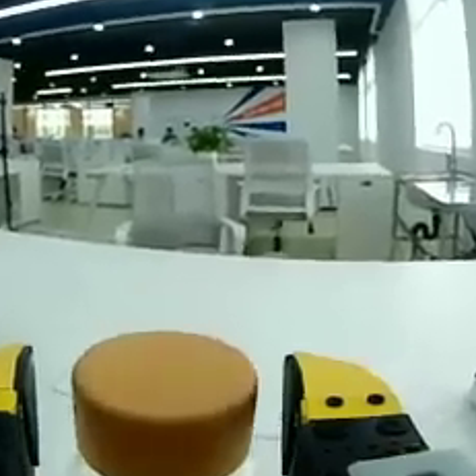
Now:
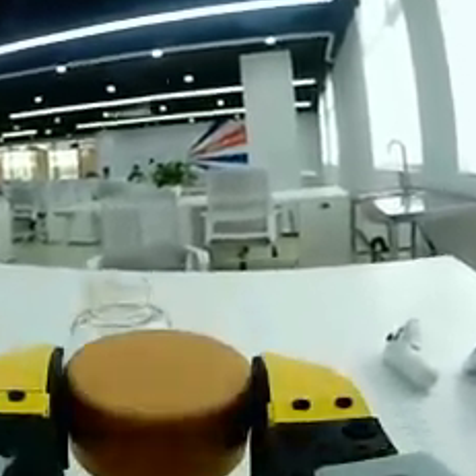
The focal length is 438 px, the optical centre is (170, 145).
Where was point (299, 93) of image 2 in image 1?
[342, 64]
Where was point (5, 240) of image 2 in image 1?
[33, 199]
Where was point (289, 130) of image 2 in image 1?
[330, 102]
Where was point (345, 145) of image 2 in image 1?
[385, 121]
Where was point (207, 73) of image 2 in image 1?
[248, 37]
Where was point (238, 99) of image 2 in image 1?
[278, 66]
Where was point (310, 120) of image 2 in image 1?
[349, 93]
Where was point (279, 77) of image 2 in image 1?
[322, 46]
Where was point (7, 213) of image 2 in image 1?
[36, 171]
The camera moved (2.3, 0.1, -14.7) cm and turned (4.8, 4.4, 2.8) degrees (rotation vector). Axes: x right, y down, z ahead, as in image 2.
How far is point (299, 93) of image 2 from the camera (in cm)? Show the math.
Same point in image 1: (342, 64)
Lens distortion: too large to triangulate
Estimated depth ≈ 519.6 cm
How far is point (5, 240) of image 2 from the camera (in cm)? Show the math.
Same point in image 1: (33, 199)
Lens distortion: too large to triangulate
Estimated depth ≈ 449.5 cm
